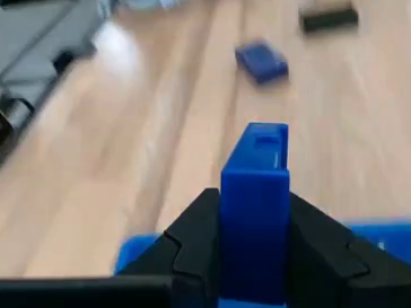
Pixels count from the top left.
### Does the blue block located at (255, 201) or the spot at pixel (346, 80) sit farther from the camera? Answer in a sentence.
Of the blue block located at (255, 201) and the spot at pixel (346, 80), the one with the larger depth is the spot at pixel (346, 80).

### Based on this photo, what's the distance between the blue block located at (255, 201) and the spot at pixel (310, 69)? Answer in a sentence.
Going straight from the blue block located at (255, 201) to the spot at pixel (310, 69) covers 32 centimeters.

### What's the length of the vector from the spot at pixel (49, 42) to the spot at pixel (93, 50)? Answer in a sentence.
The estimated distance from the spot at pixel (93, 50) to the spot at pixel (49, 42) is 256 centimeters.

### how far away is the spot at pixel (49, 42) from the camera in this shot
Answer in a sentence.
The spot at pixel (49, 42) has a depth from the camera of 273 centimeters.

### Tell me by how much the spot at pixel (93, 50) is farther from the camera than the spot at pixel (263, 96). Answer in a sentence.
The distance from the camera to the spot at pixel (93, 50) minus the distance to the spot at pixel (263, 96) comes out to 15 centimeters.

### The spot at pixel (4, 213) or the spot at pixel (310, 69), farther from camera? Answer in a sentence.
Seen from the camera, of the spot at pixel (4, 213) and the spot at pixel (310, 69) the further one is the spot at pixel (310, 69).

